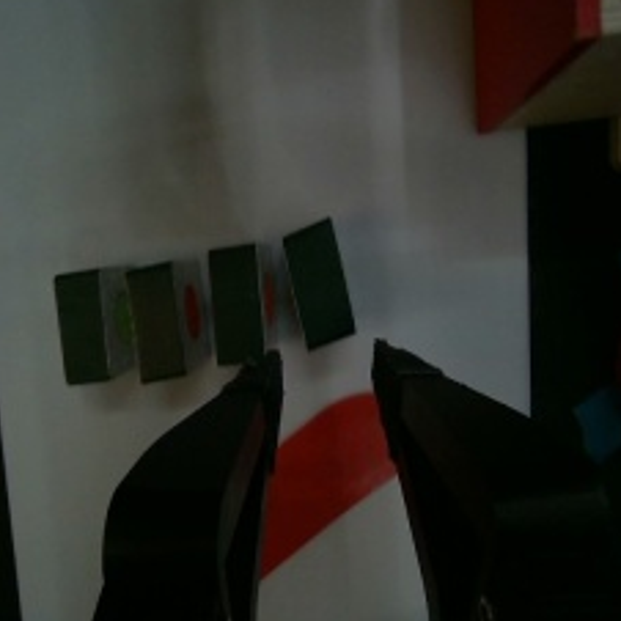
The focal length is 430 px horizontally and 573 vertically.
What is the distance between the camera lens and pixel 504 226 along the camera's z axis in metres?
0.206

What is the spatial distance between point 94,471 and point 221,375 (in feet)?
0.256

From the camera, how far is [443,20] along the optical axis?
20.1 centimetres

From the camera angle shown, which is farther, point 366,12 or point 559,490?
point 366,12

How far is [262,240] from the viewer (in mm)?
212

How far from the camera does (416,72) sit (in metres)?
0.203

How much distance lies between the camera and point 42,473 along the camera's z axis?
0.223 meters

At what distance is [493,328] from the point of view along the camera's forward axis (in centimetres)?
20.9

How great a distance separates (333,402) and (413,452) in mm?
97

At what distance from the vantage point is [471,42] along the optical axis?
201mm

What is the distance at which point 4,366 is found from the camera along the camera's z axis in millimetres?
220

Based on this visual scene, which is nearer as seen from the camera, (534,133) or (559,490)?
(559,490)

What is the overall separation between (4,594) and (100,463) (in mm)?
80

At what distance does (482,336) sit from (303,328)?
90 mm

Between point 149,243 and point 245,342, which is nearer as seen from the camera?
point 245,342

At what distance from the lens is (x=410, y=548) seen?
0.710 feet

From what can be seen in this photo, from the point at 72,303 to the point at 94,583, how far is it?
0.121 m

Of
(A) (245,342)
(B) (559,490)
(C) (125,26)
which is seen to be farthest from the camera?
(C) (125,26)

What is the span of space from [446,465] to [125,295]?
0.159 metres

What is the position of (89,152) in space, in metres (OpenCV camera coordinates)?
(-0.111, -0.059, 0.213)

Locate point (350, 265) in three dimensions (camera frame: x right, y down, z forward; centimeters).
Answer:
(1.9, -1.6, 21.0)

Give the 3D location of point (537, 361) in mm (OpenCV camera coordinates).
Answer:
(111, 19, 209)

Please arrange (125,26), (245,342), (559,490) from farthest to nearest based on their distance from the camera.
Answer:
(125,26) > (245,342) > (559,490)
